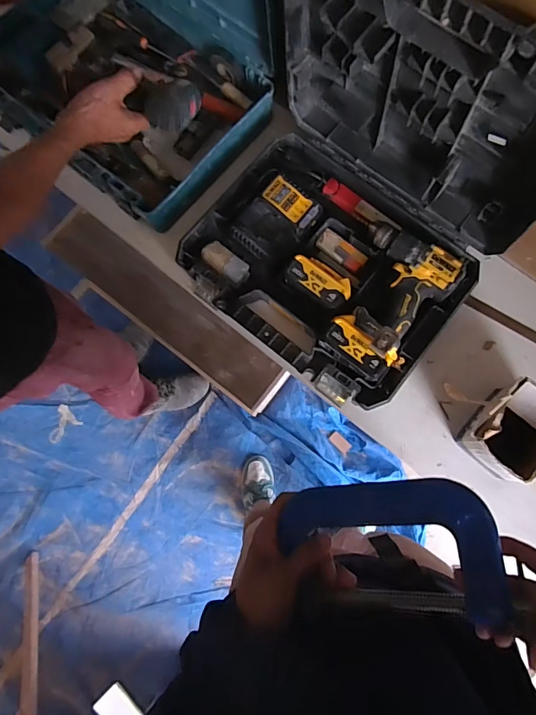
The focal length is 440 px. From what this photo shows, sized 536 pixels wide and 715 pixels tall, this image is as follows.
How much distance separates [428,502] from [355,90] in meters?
0.634

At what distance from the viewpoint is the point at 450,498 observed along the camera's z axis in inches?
13.90

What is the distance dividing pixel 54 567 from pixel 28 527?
6.12 inches

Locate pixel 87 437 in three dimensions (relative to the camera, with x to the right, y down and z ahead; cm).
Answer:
(-60.7, 27.1, 155.5)

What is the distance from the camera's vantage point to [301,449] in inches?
56.72

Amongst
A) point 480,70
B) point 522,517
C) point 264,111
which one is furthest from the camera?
point 264,111

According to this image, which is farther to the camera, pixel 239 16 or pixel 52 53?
pixel 52 53

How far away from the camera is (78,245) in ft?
3.849

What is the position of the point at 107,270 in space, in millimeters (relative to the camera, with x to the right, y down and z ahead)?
(-411, -226, 1172)

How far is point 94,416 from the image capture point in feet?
5.131

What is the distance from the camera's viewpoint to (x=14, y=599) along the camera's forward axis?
4.989ft

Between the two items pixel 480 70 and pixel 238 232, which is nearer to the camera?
pixel 480 70

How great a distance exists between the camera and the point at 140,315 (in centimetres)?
120.2

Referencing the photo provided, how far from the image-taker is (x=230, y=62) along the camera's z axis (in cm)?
79.9

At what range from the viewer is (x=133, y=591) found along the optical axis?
4.798 feet

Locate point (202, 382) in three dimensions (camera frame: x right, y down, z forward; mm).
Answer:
(-214, 83, 1509)

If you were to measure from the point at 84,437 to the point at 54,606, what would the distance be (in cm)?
53.0

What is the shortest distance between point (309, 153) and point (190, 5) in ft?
1.119

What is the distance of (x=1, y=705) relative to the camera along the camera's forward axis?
137.0 centimetres

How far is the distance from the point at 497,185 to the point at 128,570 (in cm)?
150.2

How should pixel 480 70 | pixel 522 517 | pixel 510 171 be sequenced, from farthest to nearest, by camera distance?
pixel 522 517
pixel 510 171
pixel 480 70

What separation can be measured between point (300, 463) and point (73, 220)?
966mm

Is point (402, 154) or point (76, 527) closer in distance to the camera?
point (402, 154)
